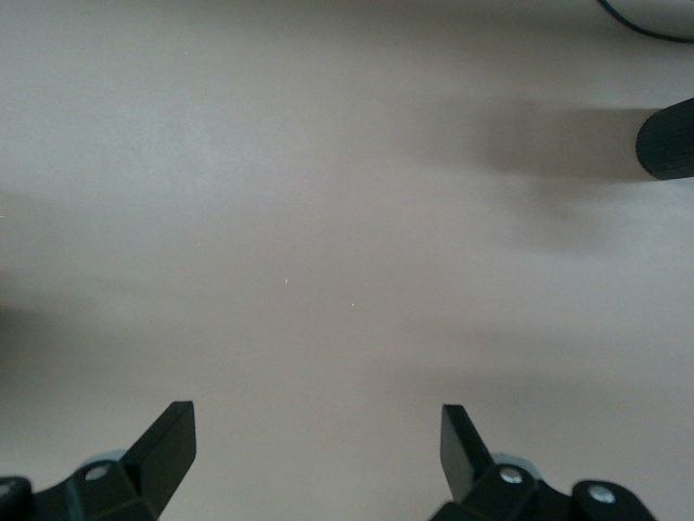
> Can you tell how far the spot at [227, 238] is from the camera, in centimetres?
57.9 cm
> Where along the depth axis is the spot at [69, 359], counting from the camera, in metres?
0.599 m
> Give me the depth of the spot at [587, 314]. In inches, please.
23.0 in
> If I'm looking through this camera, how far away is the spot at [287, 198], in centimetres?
57.2 cm
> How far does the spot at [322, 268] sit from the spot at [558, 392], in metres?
0.380 m
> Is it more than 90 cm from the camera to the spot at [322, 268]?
no
